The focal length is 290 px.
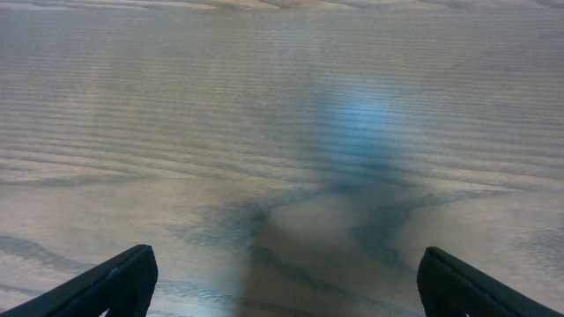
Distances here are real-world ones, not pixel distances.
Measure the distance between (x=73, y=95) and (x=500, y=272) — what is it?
1.120 feet

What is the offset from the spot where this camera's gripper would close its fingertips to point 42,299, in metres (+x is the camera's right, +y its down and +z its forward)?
(-0.050, -0.004, -0.035)

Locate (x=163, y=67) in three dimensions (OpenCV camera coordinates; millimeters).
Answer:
(-107, -81, 252)

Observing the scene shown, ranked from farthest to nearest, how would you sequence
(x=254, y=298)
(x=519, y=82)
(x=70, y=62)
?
(x=70, y=62), (x=519, y=82), (x=254, y=298)

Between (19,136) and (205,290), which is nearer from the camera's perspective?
(205,290)

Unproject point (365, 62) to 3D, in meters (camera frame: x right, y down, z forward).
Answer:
(0.069, -0.082, 0.241)

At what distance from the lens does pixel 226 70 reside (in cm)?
24.6

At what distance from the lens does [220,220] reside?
0.191m

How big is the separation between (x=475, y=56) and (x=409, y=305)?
20.6 cm

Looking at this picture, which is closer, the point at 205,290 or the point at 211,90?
the point at 205,290

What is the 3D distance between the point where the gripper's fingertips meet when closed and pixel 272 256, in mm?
89

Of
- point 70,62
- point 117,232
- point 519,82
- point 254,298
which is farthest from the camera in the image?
point 70,62

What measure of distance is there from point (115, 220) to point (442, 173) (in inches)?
8.97

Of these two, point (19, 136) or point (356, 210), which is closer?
point (356, 210)

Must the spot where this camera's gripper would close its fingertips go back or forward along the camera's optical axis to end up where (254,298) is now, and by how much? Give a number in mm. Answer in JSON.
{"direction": "forward", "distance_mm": 75}

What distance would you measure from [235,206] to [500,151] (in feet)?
0.623

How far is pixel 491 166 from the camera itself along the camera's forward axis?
0.644 ft

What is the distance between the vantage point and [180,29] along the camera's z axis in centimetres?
27.1

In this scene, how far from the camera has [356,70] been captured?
0.780ft

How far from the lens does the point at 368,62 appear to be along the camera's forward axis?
9.48 inches

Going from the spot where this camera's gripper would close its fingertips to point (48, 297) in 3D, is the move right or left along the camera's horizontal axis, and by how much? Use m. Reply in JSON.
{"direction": "left", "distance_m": 0.050}

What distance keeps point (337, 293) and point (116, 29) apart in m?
0.304

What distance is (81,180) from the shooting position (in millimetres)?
209

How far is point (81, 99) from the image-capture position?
0.242 meters

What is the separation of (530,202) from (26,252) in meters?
0.334

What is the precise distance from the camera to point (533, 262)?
16.9cm

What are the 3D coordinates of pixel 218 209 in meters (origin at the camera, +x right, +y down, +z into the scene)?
(-0.045, 0.034, 0.194)
